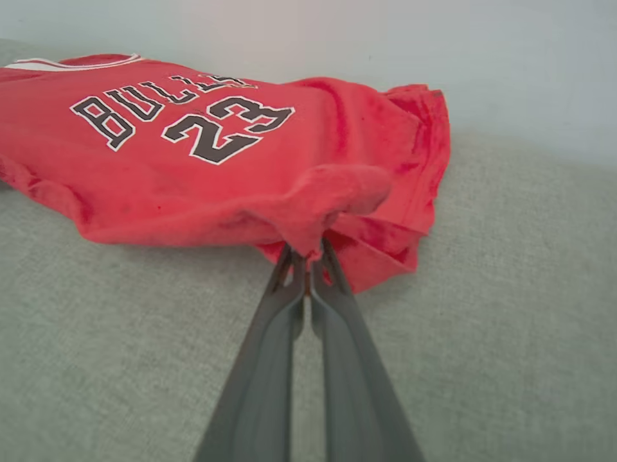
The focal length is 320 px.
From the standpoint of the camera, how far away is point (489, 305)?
6.81 inches

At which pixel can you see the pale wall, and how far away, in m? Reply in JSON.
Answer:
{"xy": [472, 51], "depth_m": 0.339}

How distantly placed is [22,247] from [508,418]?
0.276 metres

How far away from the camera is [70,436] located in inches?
5.07

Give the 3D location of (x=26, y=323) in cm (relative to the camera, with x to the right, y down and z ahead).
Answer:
(-14.5, 4.8, 15.4)

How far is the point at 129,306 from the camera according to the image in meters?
0.162

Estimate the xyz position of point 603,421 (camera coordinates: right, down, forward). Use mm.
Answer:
(140, 91, 143)

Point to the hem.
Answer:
(337, 193)

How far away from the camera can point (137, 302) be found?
0.163 metres

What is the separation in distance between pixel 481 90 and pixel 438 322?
1.062 ft

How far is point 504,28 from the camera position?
1.031ft

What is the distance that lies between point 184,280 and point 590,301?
232 mm

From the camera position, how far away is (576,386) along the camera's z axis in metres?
0.151

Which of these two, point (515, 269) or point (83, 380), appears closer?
point (83, 380)

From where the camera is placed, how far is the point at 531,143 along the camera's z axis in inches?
15.55

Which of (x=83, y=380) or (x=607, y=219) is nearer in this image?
(x=83, y=380)

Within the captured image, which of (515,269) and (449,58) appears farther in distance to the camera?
(449,58)

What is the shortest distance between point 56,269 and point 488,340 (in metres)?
0.238

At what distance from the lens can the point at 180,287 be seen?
6.64 inches
